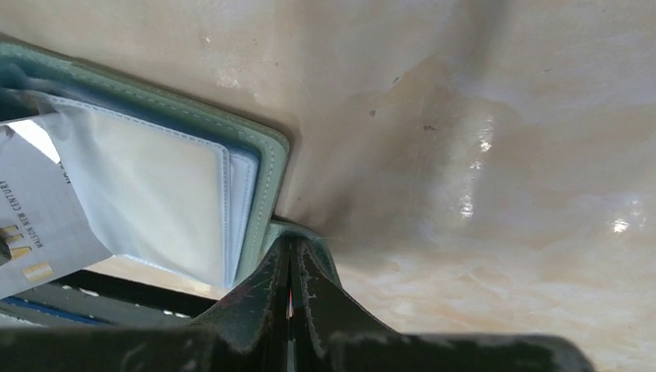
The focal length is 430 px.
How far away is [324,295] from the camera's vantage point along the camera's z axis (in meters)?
0.092

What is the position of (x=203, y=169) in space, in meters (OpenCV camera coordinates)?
(-0.034, -0.004, 0.114)

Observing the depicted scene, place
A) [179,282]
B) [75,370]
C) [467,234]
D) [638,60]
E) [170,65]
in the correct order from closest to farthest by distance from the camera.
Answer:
[75,370] < [638,60] < [170,65] < [467,234] < [179,282]

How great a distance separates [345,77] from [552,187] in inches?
2.16

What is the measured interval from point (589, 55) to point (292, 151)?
0.219ft

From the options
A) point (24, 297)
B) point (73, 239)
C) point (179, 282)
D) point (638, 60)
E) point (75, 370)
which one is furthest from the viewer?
point (24, 297)

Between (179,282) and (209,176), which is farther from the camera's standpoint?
(179,282)

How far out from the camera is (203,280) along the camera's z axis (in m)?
0.171

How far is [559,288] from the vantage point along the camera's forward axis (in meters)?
0.136

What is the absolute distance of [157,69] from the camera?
0.099m

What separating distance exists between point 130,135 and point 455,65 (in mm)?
81

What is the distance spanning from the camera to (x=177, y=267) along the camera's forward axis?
0.165 m

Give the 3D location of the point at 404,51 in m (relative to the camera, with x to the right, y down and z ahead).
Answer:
(0.014, -0.025, 0.081)

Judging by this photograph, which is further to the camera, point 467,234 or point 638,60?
point 467,234

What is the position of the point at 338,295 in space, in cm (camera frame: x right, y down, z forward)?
(0.2, 2.4, 9.3)

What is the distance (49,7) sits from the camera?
3.55 inches

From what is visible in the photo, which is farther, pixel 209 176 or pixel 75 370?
pixel 209 176

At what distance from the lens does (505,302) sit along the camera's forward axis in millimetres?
151

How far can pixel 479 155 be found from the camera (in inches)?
3.88

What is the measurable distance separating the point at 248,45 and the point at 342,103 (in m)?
0.024

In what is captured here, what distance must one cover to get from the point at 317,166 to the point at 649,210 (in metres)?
0.078

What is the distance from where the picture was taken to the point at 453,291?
15.4 cm

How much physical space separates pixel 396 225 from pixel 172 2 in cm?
8.4
